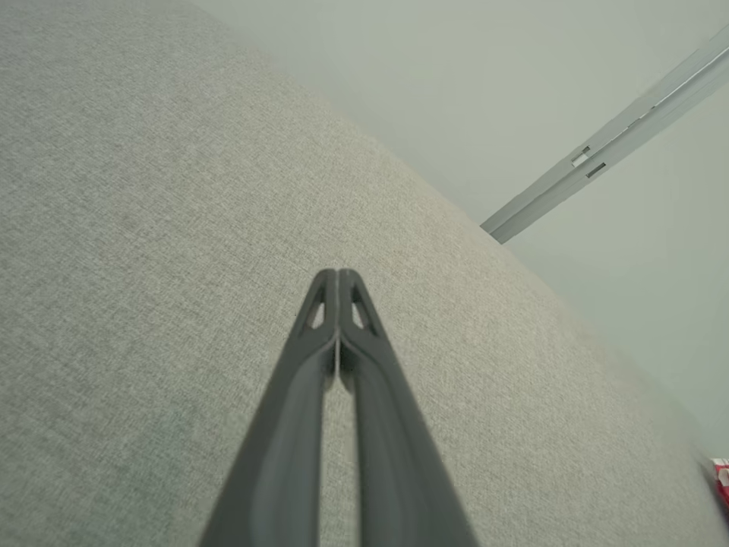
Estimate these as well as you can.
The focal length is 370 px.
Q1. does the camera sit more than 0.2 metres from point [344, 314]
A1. no

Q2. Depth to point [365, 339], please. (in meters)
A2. roughly 0.081 metres

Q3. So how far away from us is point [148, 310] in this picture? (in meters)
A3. roughly 0.151 metres

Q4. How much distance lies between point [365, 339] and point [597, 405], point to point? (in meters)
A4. roughly 0.371 metres

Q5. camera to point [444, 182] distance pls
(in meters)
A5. roughly 0.771 metres

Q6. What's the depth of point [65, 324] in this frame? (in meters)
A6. roughly 0.130 metres

